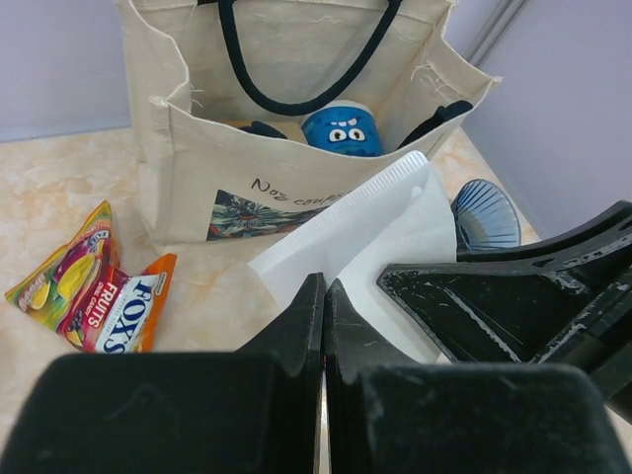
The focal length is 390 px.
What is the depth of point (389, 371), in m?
0.033
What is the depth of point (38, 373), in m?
0.365
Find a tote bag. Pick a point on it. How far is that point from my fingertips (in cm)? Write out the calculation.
Where the fingertips would meet: pixel (323, 287), depth ≈ 14.9 cm
Tote bag: pixel (218, 182), depth ≈ 34.0 cm
Ahead = object depth - fingertip depth = 34.0 - 14.9 = 19.1 cm
Right of the fingertips ≈ -9.1 cm
Down from the fingertips ≈ -6.8 cm
Distance = sqrt(ahead^2 + right^2 + down^2) = sqrt(19.1^2 + (-9.1)^2 + (-6.8)^2) = 22.2 cm
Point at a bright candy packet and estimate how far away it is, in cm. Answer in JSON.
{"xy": [104, 310], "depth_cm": 34.7}
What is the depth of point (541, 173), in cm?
68.7
